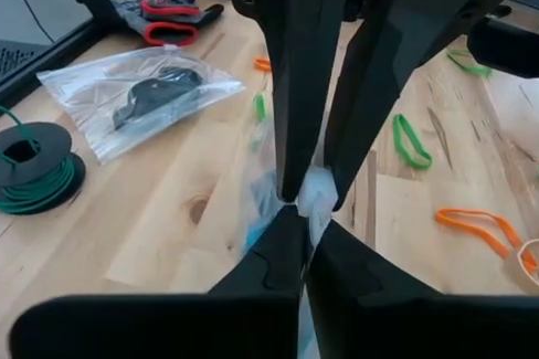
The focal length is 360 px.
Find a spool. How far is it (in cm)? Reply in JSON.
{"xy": [32, 144], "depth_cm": 27.0}
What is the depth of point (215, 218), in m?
0.276
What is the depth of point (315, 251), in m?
0.085
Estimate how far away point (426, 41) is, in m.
0.098
